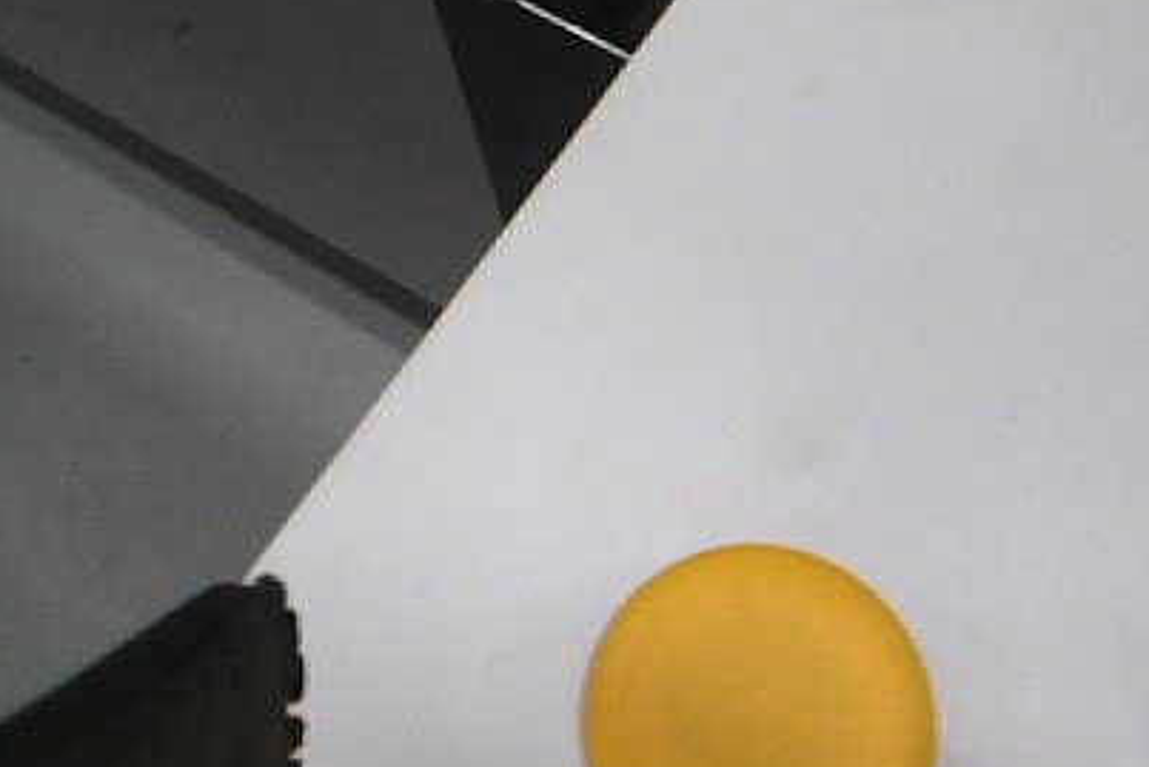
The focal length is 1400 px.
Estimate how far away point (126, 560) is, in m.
1.002
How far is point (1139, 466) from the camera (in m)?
0.245
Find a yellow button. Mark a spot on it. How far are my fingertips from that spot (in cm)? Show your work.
Where the fingertips would meet: pixel (741, 756), depth ≈ 11.6 cm
Yellow button: pixel (759, 708), depth ≈ 15.1 cm
Forward = object depth − fingertip depth = 15.1 − 11.6 = 3.5 cm
Right of the fingertips ≈ 0.2 cm
Down from the fingertips ≈ 0.5 cm
Straight-line distance = √(forward² + right² + down²) = √(3.5² + 0.2² + 0.5²) = 3.5 cm
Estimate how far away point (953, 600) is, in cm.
23.3
